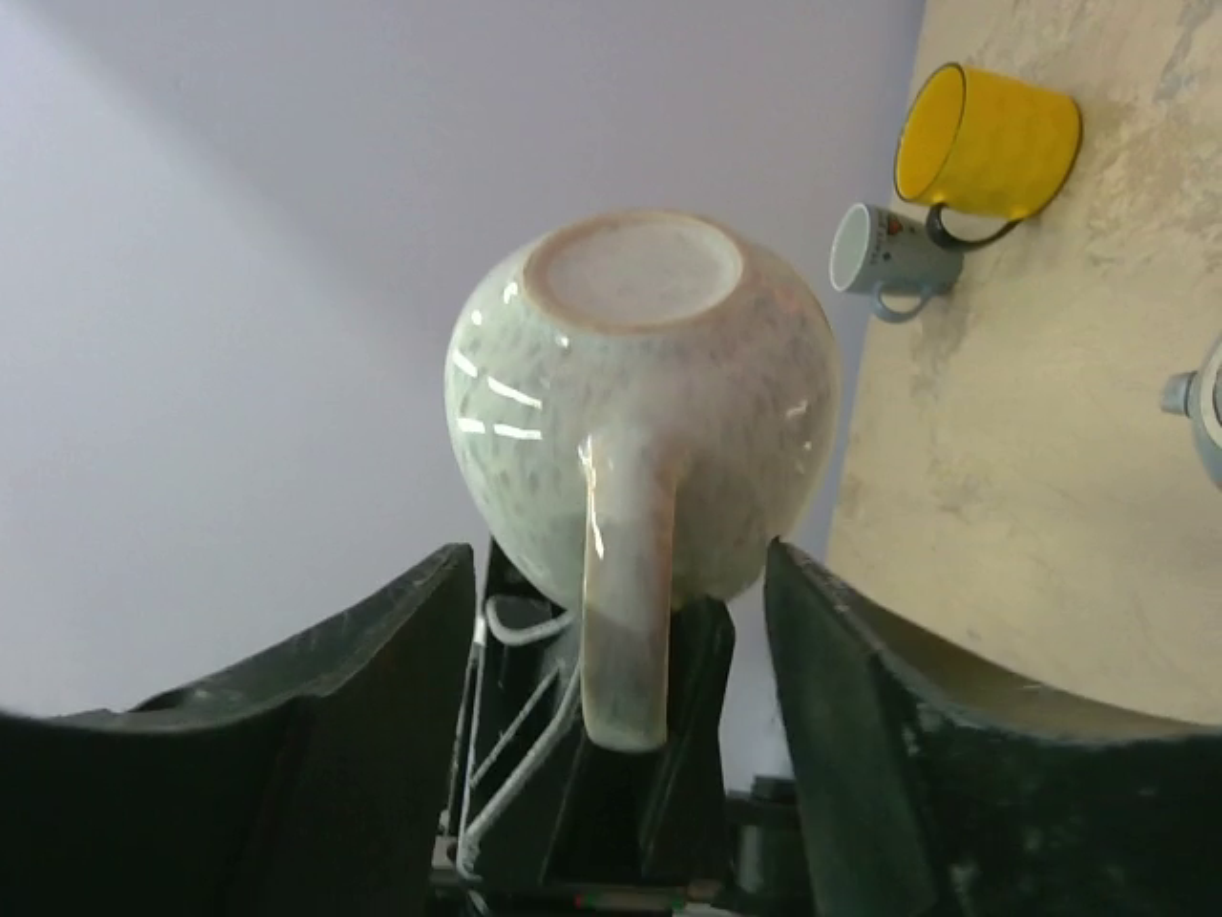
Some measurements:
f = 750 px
Question: If a depth map placed the handle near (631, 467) at the distance where the mug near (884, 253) really is, would the mapped distance for the handle be too high or too low?
Answer: too high

Question: Making a collage where they overlap and the real depth order is kept, which of the mug or the handle goes in front?
Answer: the handle

Question: Which would be the incorrect pick if the instruction was 'take the one on the right in this view', the handle or the mug?
Answer: the handle

Question: After a left-right mirror of this image, would the mug sit in the right or left half?
Answer: left

Question: In image coordinates where y increases downward, which object has the smaller y value: the handle or the mug?
Answer: the mug

Question: With y pointing up, when moving the mouse from the mug to the handle, is the vertical offset positive or negative?
Answer: negative

